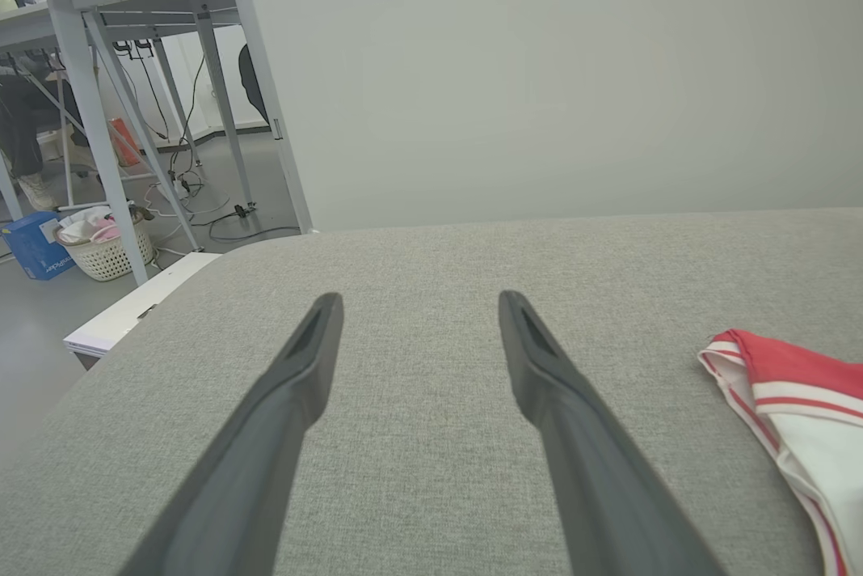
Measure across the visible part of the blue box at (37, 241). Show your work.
True size ≈ 23.1 cm
Edges: (25, 216), (54, 276)
Size in the image = √((54 − 25)² + (276 − 216)²) = 67 px
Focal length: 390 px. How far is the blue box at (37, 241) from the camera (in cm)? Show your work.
Distance from the camera = focal length × true size ÷ size in the image = 390 × 23.1 ÷ 67 = 134.5 cm
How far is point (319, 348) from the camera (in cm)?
8.3
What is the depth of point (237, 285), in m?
0.415
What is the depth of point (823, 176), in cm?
57.2
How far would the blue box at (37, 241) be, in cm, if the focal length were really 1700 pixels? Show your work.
Distance from the camera = focal length × true size ÷ size in the image = 1700 × 23.1 ÷ 67 = 586.1 cm
